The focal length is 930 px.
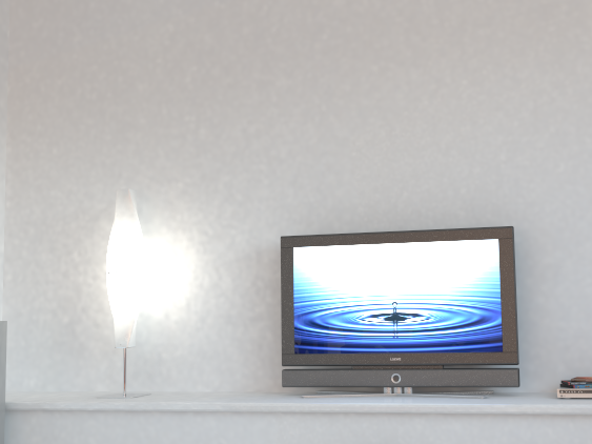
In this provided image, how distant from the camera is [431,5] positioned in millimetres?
5541

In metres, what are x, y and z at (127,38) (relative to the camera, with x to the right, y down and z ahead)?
(-1.10, -1.21, 6.25)

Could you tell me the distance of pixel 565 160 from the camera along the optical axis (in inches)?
204

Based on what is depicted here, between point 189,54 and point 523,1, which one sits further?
point 189,54

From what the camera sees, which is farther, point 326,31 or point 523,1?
point 326,31

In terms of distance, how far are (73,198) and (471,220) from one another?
2.65 m

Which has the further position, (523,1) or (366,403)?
(523,1)

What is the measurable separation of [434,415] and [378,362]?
0.58 meters

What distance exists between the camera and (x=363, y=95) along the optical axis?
565 cm

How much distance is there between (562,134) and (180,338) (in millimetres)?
2649

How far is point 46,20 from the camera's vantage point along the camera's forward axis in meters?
6.48

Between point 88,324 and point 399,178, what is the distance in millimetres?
2239

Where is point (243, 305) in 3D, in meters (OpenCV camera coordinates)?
(-0.32, 0.51, 5.80)

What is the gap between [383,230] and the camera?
5534 mm

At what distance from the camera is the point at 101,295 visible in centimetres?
615

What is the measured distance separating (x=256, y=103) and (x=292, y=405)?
77.2 inches

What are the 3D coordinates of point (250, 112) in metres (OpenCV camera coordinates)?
(-0.28, -0.69, 5.90)

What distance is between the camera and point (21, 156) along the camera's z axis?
645 centimetres

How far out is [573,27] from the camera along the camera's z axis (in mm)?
5235

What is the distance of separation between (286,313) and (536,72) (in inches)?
79.3

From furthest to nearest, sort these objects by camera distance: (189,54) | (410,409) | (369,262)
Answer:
(189,54) → (369,262) → (410,409)

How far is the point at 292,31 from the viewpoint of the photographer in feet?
19.2

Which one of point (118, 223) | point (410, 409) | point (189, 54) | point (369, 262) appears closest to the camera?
point (410, 409)
